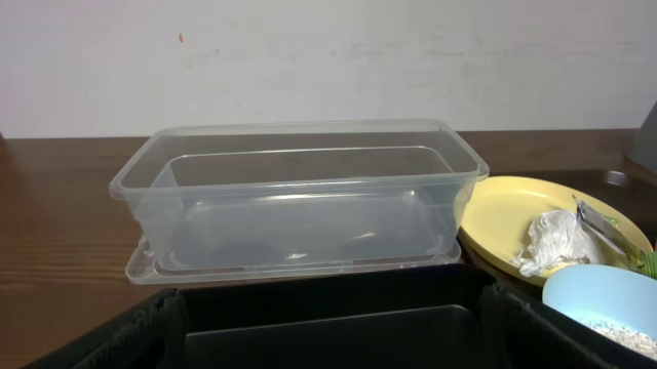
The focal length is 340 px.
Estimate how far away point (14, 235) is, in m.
0.371
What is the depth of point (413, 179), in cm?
27.4
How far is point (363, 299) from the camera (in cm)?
27.4
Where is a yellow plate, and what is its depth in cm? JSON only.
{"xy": [509, 200], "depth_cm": 41.7}
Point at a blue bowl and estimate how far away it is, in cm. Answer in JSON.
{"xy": [598, 293], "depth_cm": 25.9}
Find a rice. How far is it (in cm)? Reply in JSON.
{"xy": [638, 341], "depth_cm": 24.0}
